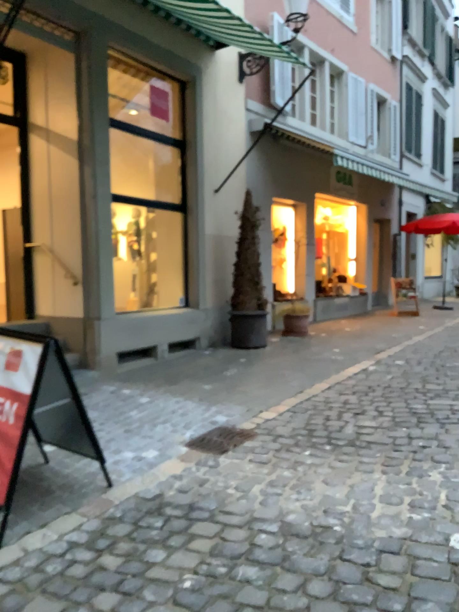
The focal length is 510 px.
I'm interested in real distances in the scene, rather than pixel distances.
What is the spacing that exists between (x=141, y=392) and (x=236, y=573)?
9.75 feet

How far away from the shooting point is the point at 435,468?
10.2 ft

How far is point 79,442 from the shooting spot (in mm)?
3500

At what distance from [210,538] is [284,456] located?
111 centimetres

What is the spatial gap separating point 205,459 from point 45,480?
40.3 inches

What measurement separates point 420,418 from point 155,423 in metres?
2.11

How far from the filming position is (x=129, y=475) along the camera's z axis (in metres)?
3.25

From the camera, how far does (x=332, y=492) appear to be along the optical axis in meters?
2.89

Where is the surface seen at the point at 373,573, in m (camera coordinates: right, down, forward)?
(0.58, 1.11, 2.08)

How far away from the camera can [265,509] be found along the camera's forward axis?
273 cm

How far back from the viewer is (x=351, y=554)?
2229 mm

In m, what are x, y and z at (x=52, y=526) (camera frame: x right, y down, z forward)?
(-0.93, 1.19, 2.71)

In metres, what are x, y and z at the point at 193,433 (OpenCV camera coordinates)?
(-0.27, 1.03, 3.97)

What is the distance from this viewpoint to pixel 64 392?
13.1ft

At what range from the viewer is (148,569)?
7.44 feet

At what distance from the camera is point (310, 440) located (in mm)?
3770
